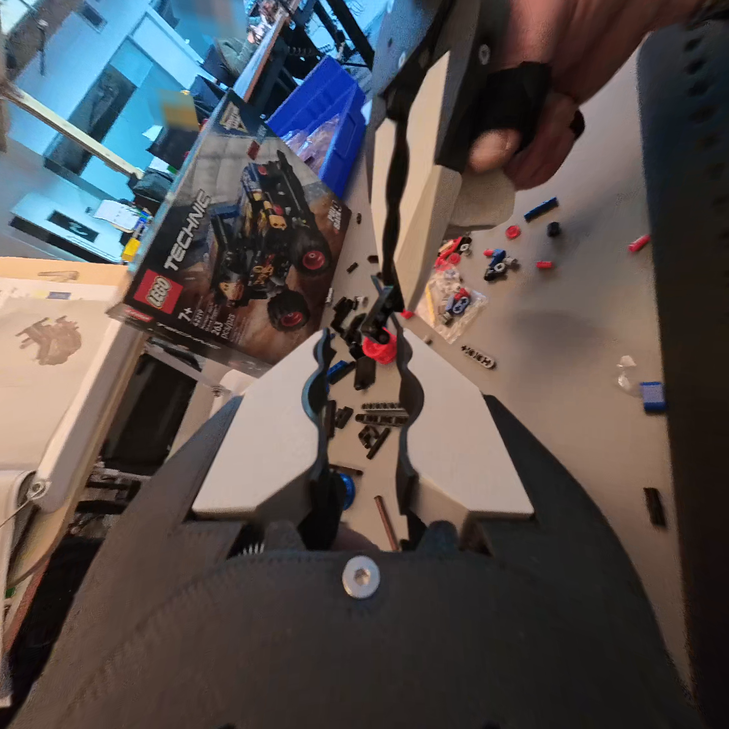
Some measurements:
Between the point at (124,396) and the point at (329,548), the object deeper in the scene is the point at (124,396).
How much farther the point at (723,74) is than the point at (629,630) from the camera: 0.128 meters.
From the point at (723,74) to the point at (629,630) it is 0.292 meters.
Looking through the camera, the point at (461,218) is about 0.147 meters away.
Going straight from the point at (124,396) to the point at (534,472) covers 1.503 meters.
